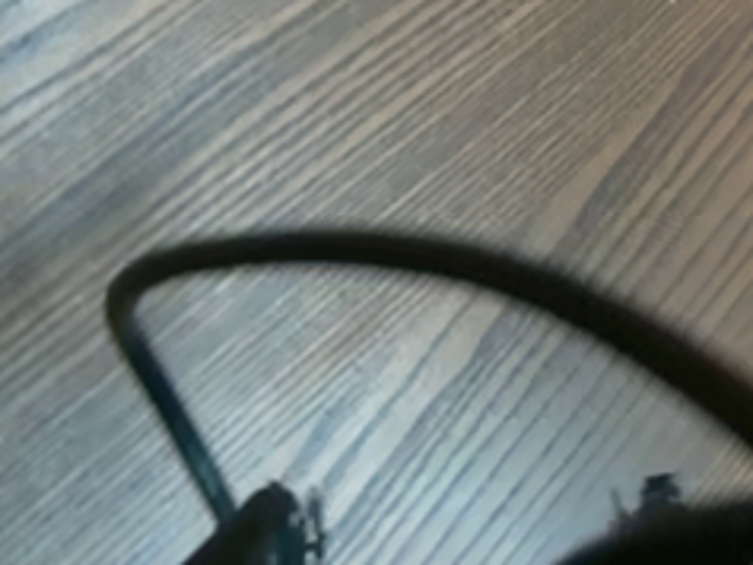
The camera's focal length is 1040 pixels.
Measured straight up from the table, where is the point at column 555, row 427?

around 0.0 cm

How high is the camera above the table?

around 25.9 cm

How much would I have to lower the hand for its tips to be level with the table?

around 17.9 cm

